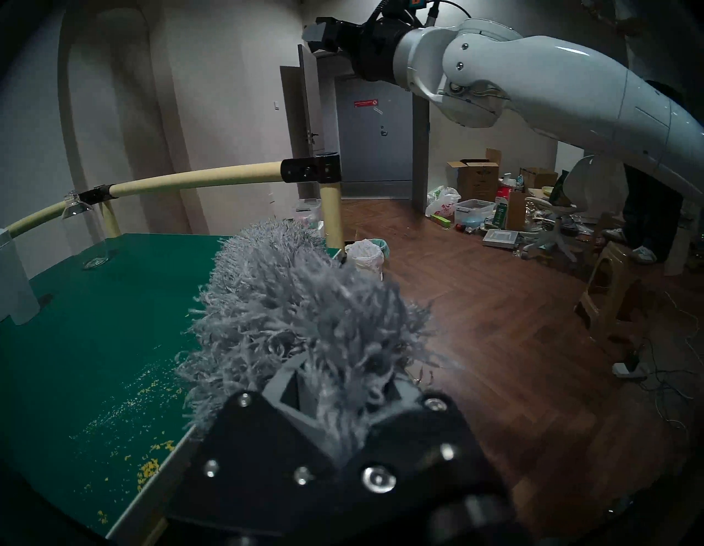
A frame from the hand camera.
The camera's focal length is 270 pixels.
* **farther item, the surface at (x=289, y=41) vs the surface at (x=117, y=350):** surface at (x=289, y=41)
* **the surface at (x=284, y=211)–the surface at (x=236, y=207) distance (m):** 1.1
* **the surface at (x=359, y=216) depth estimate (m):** 3.3
